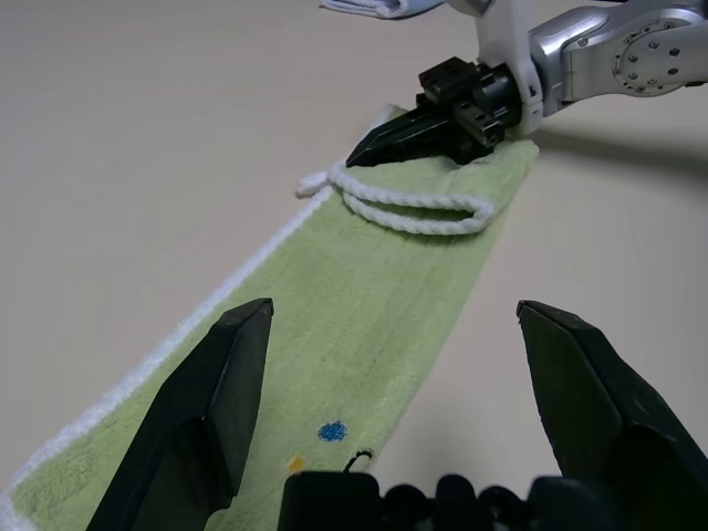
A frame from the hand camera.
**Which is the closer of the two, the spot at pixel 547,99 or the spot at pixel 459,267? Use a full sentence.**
Comparing how far the spot at pixel 547,99 and the spot at pixel 459,267 are from the camera, the nearer is the spot at pixel 459,267.

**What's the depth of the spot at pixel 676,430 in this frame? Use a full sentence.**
The depth of the spot at pixel 676,430 is 6.9 cm.

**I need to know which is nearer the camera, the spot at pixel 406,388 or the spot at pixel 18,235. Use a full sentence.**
Comparing the spot at pixel 406,388 with the spot at pixel 18,235, the nearer to the camera is the spot at pixel 406,388.

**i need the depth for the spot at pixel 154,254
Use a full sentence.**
From the viewpoint of this photo, the spot at pixel 154,254 is 26.2 cm away.

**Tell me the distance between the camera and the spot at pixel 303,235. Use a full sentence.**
From where the picture was taken, the spot at pixel 303,235 is about 26.6 cm away.

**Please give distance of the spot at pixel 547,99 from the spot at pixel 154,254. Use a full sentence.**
In the real scene, the spot at pixel 547,99 and the spot at pixel 154,254 are separated by 27.4 cm, point to point.

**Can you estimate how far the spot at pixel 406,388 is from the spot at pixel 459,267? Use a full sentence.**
The spot at pixel 406,388 lies at a distance from the spot at pixel 459,267 of about 8.5 cm.

